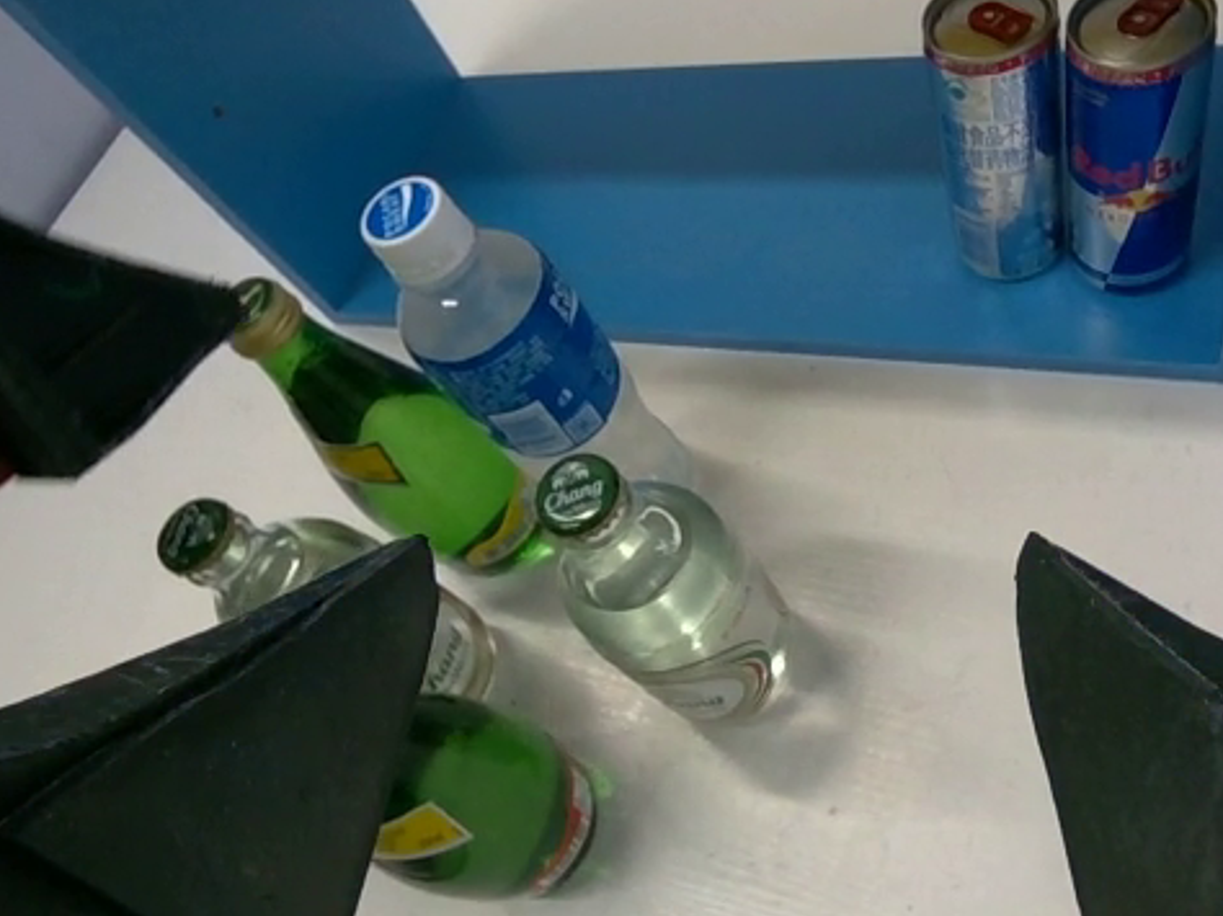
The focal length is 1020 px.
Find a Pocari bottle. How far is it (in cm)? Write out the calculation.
Location: (491, 318)
Endpoints: (458, 400), (580, 300)
Size in pixels = √((580 − 458)² + (400 − 300)²) = 158 px
Physical size ≈ 5.7 cm
Depth = focal length × physical size ÷ size in pixels = 1020 × 5.7 ÷ 158 = 36.8 cm
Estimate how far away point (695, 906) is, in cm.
39.4
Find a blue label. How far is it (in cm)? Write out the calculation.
Location: (543, 388)
Endpoints: (478, 420), (594, 325)
Size in pixels = √((594 − 478)² + (420 − 325)²) = 150 px
Physical size ≈ 5.6 cm
Depth = focal length × physical size ÷ size in pixels = 1020 × 5.6 ÷ 150 = 38.1 cm
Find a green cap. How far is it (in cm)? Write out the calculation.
Location: (576, 496)
Endpoints: (546, 527), (608, 465)
Size in pixels = √((608 − 546)² + (527 − 465)²) = 88 px
Physical size ≈ 2.6 cm
Depth = focal length × physical size ÷ size in pixels = 1020 × 2.6 ÷ 88 = 30.1 cm
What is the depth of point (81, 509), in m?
0.60
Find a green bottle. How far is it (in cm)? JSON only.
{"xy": [421, 470], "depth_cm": 41.9}
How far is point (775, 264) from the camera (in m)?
0.53
